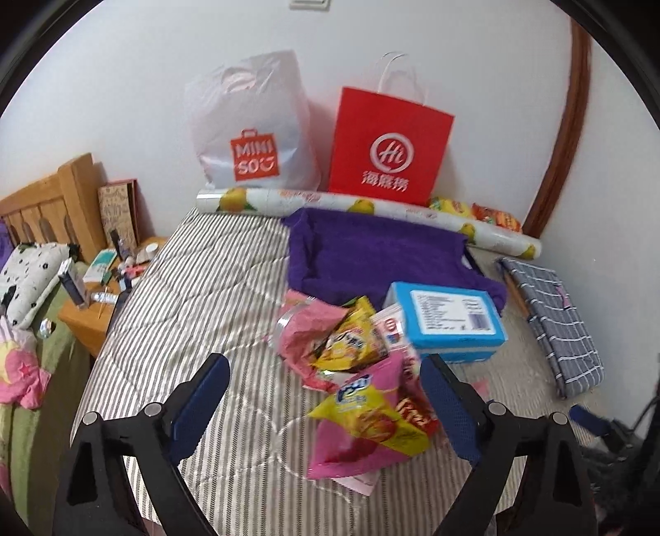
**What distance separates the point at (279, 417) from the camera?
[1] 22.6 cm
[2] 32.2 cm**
1

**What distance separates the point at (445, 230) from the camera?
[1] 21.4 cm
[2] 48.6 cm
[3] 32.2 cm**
2

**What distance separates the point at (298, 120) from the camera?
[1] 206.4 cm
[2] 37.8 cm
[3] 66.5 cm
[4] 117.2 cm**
2

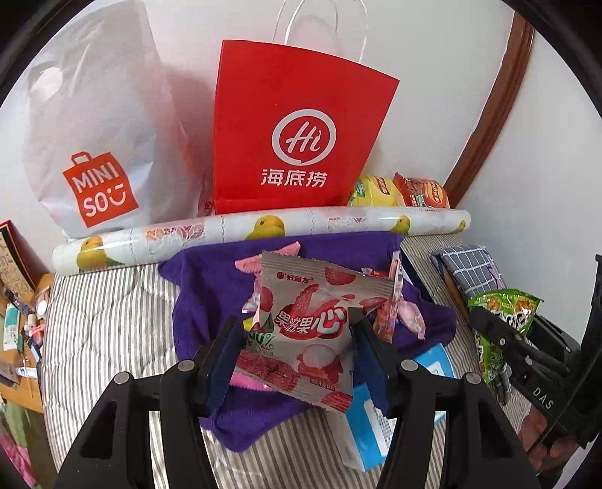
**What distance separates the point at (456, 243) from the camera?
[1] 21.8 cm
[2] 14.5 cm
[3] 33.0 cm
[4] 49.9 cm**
4

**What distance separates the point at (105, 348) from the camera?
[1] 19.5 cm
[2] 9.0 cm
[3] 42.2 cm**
1

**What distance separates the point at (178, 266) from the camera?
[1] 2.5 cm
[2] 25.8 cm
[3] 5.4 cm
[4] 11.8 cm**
2

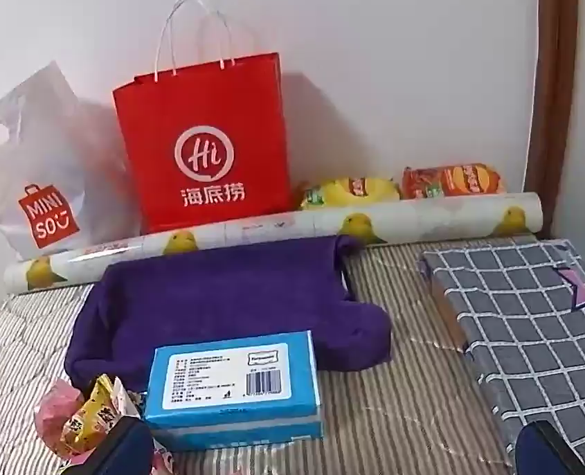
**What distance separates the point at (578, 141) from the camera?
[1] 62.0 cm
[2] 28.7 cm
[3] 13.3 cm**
1

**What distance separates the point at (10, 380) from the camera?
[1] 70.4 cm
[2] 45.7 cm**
2

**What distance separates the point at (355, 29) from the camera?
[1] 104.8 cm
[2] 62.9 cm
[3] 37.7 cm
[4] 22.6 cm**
2

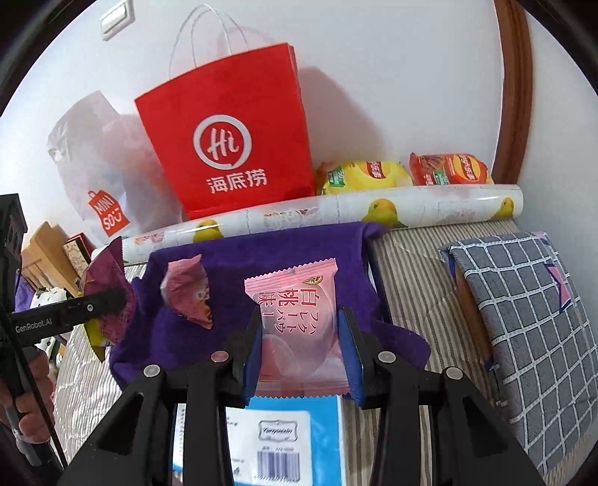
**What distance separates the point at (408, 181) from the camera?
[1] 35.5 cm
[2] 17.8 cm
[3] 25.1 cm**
1

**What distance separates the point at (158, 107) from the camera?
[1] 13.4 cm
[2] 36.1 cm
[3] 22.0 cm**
3

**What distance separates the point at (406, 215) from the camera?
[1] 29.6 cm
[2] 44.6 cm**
1

